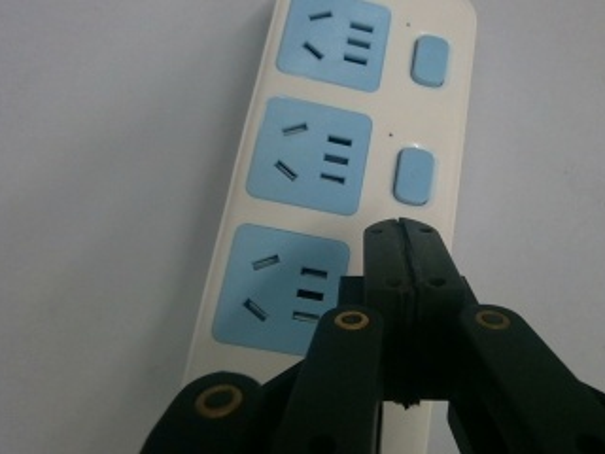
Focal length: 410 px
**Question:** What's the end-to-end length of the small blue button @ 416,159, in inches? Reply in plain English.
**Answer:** close to 0.7 inches

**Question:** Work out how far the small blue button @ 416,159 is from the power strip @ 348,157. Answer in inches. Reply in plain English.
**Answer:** It's about 0.9 inches.

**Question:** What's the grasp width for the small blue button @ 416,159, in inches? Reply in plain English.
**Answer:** I'd say 0.5 inches.

